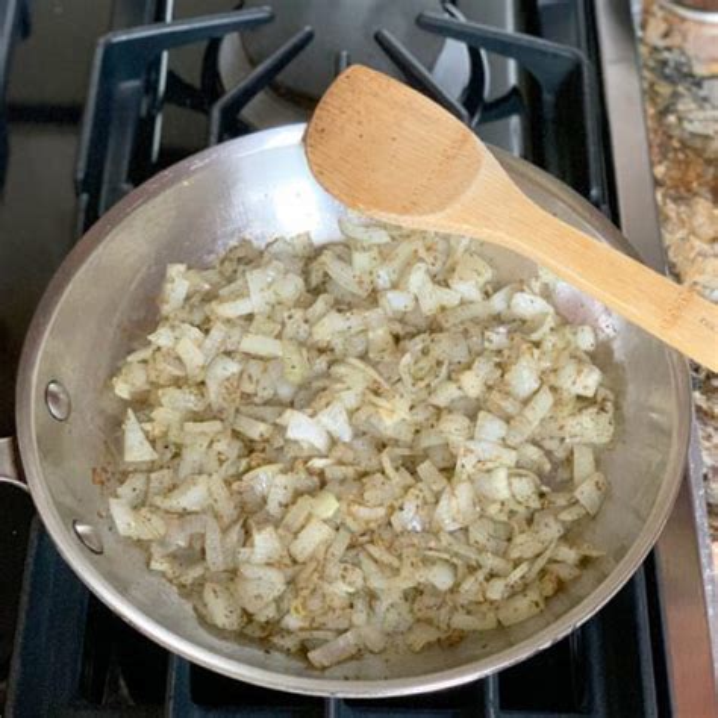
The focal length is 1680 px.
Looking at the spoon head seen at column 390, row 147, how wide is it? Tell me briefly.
Approximately 69 millimeters.

